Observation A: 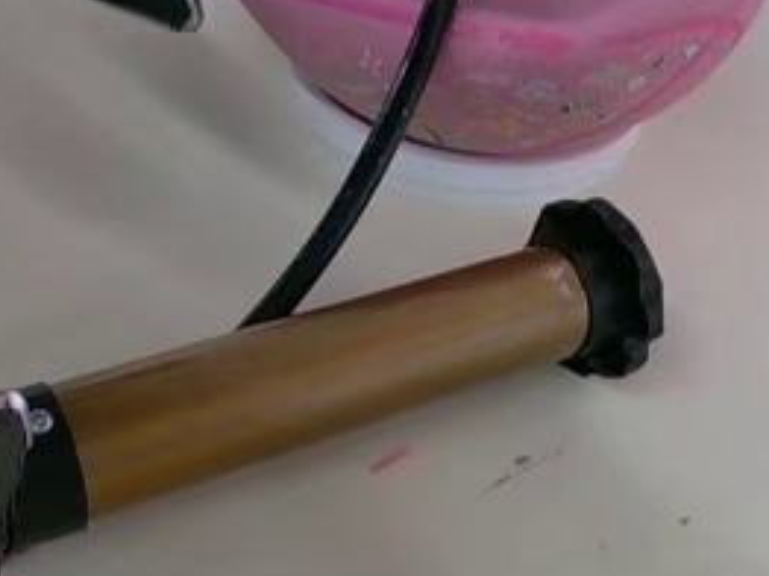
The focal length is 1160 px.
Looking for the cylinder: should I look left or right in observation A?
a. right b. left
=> b
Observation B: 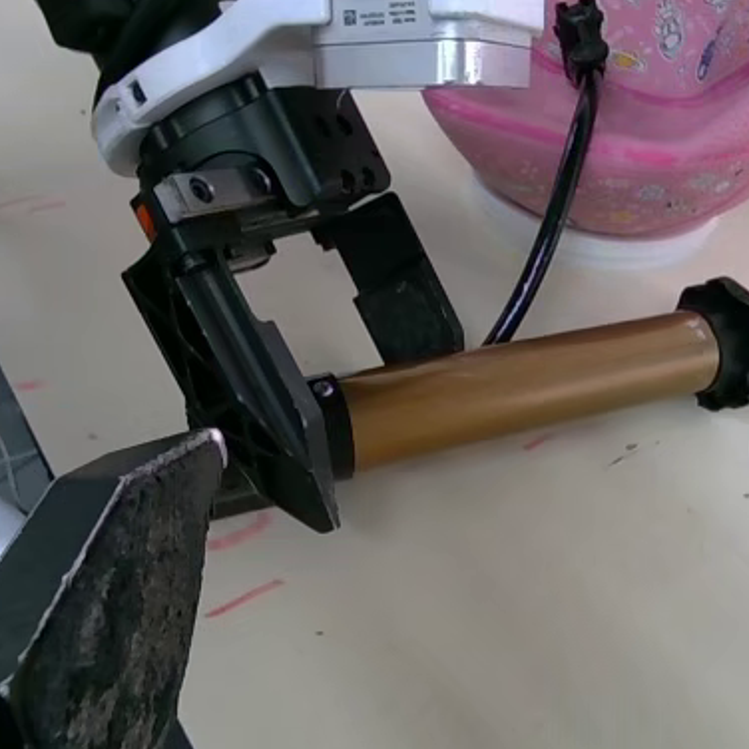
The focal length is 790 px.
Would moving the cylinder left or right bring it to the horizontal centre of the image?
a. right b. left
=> b
